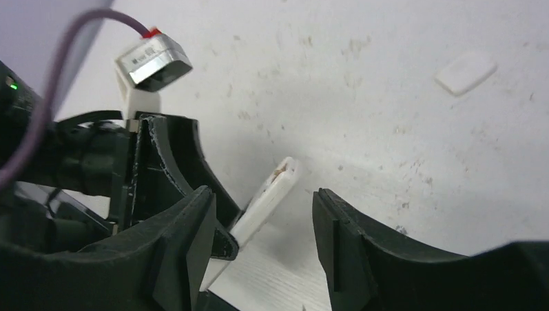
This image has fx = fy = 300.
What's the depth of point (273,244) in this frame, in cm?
35.0 cm
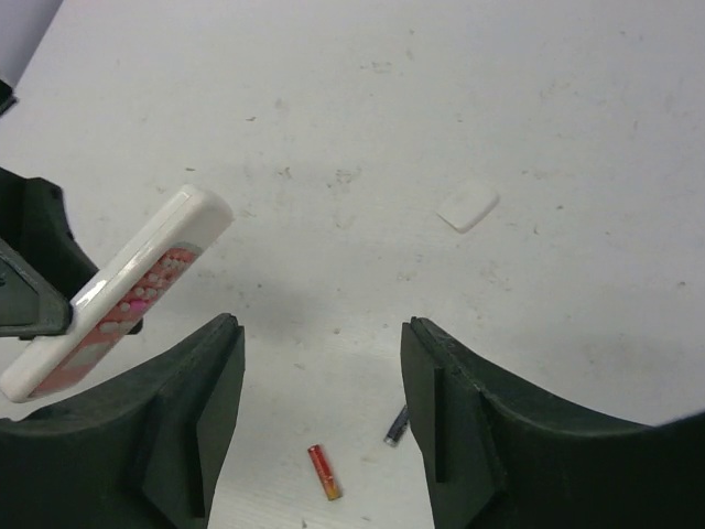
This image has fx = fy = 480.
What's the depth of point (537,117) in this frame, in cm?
45.5 cm
